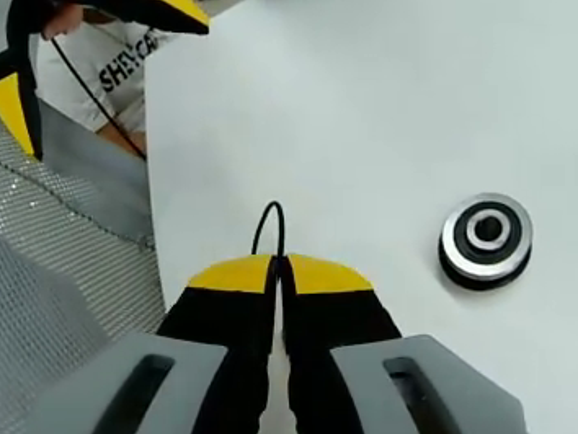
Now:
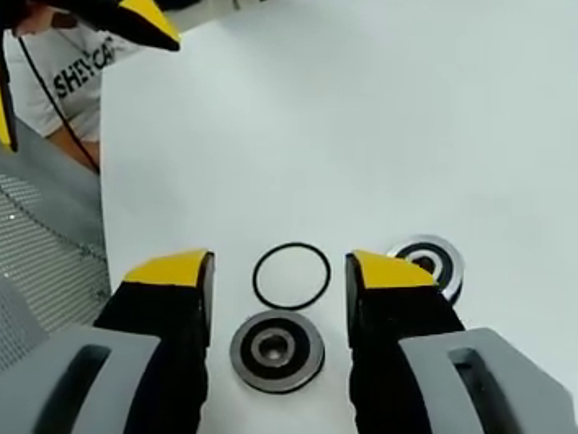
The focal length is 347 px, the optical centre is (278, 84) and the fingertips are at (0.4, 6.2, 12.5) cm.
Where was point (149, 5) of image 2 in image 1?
out of view
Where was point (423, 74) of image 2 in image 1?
[471, 28]
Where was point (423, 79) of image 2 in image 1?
[471, 33]
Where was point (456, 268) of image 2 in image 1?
[524, 229]
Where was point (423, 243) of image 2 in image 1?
[488, 203]
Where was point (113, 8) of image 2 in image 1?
out of view
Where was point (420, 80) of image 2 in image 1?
[468, 34]
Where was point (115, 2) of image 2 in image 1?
out of view
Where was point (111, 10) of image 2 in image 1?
[135, 0]
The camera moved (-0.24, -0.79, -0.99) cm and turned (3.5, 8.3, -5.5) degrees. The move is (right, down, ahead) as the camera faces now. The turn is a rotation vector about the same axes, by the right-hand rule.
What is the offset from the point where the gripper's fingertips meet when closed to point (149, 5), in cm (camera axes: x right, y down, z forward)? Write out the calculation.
In image 1: out of view, so can't triangulate
Estimated depth ≈ 19.8 cm
Right of the camera ≈ -7.9 cm
Down from the camera ≈ -4.9 cm
Offset = (right, down, depth) - fingertips = (-7.9, -4.9, 19.8) - (0.4, 6.2, 12.5) = (-8.3, -11.1, 7.3) cm
Between the fingers? no
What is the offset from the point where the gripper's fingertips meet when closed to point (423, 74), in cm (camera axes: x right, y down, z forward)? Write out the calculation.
In image 1: (471, 28)
Lens distortion: too large to triangulate
Estimated depth ≈ 30.9 cm
Right of the camera ≈ 13.7 cm
Down from the camera ≈ -1.0 cm
Offset = (right, down, depth) - fingertips = (13.7, -1.0, 30.9) - (0.4, 6.2, 12.5) = (13.3, -7.2, 18.4) cm
Between the fingers? no
